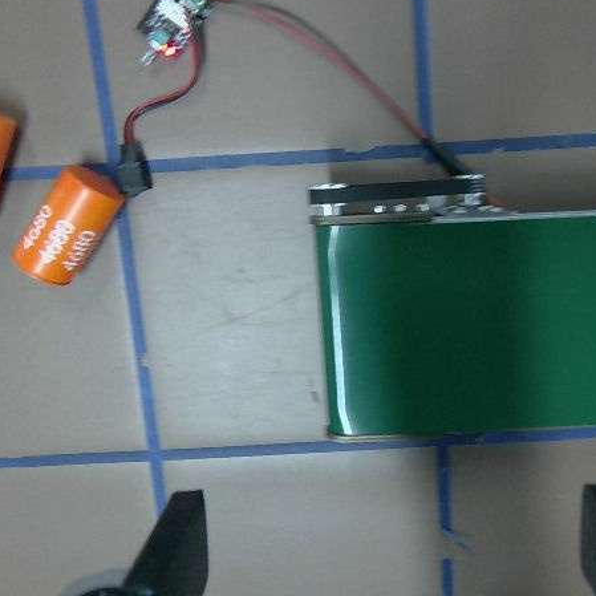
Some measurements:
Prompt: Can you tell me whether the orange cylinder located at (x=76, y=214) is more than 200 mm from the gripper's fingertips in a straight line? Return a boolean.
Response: true

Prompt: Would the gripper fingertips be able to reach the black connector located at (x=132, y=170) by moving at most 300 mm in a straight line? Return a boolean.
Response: false

